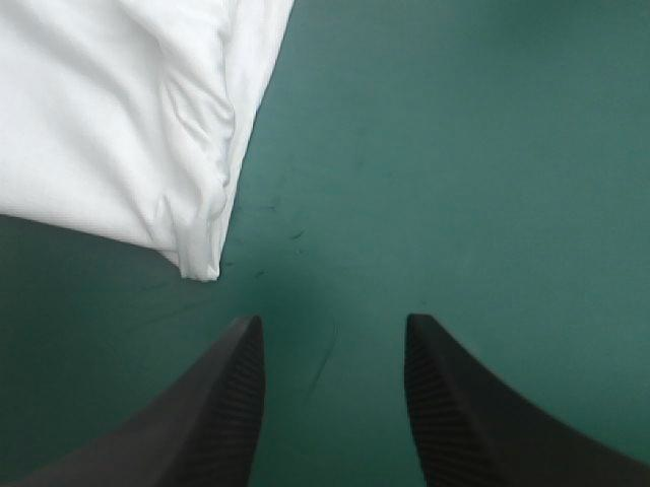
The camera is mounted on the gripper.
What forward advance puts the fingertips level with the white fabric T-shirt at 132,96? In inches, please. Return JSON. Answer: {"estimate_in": 8.0}
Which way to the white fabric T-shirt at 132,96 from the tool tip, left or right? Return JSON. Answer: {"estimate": "left"}
